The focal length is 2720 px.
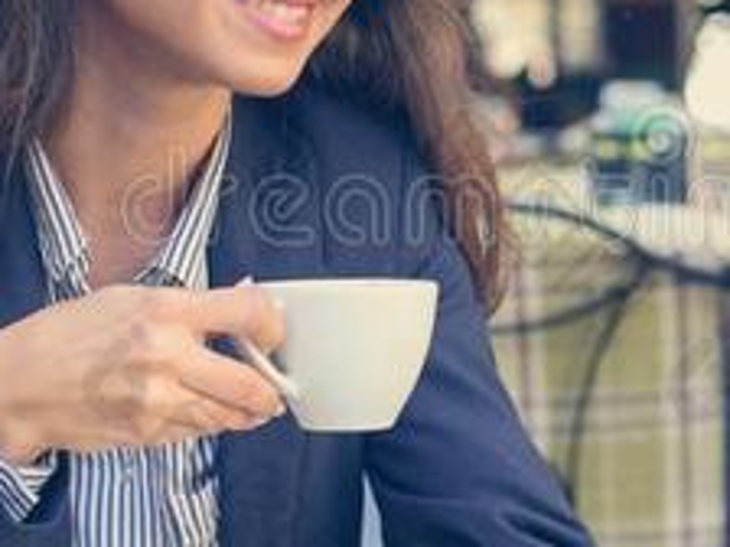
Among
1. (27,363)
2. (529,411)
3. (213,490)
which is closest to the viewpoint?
(27,363)

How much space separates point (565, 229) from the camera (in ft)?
12.9

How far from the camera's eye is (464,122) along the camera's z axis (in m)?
2.44

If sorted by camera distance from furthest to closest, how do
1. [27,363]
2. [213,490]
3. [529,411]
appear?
1. [529,411]
2. [213,490]
3. [27,363]

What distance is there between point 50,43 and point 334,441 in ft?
1.31

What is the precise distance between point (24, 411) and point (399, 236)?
0.63m

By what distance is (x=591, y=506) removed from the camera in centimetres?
403

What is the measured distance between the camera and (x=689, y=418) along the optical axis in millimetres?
4009

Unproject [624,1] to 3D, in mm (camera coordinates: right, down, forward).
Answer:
(1907, -2004, 19897)

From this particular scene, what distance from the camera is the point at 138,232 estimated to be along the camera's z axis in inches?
90.8

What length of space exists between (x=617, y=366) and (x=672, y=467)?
18 cm

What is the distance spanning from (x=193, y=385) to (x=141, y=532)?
20.7 inches

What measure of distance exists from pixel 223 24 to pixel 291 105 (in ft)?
1.03

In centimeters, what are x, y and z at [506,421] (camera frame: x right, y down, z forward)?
(12, 13, 231)

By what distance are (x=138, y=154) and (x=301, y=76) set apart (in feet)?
0.71

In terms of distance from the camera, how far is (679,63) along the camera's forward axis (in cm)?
1848

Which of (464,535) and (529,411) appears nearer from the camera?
(464,535)

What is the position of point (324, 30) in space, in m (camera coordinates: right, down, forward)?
(-0.03, -0.20, 2.19)

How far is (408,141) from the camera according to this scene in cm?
244

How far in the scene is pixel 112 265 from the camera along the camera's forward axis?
2282mm

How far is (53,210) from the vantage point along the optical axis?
225cm

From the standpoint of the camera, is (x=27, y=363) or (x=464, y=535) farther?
(x=464, y=535)
